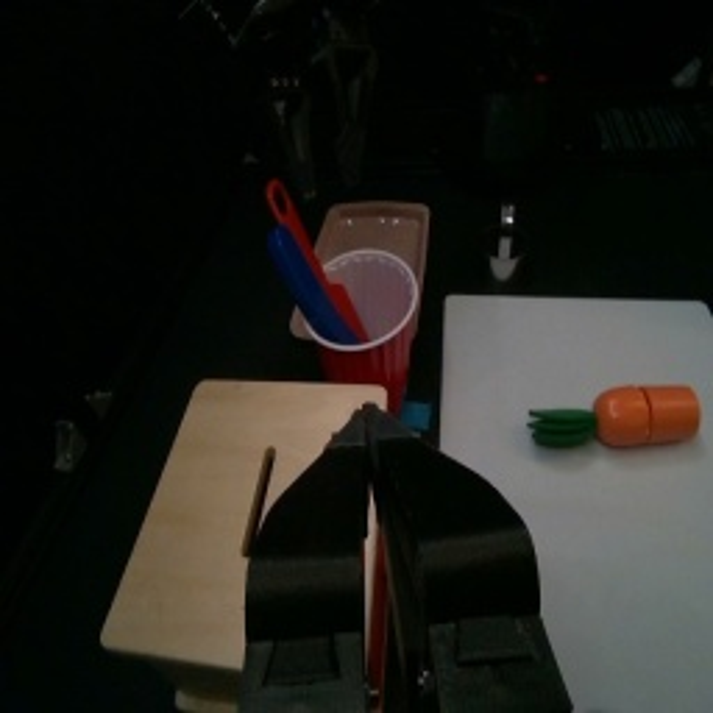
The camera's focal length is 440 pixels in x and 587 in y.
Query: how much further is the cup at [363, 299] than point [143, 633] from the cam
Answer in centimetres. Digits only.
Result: 19.6
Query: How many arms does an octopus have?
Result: Eight arms
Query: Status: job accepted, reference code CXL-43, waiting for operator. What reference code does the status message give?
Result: The reference code is CXL-43.
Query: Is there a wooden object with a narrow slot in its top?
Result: Yes, on the left.
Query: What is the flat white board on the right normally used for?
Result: It looks like a cutting board, which is normally used as a surface for chopping food.
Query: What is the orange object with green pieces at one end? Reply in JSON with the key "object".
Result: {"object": "toy carrot"}
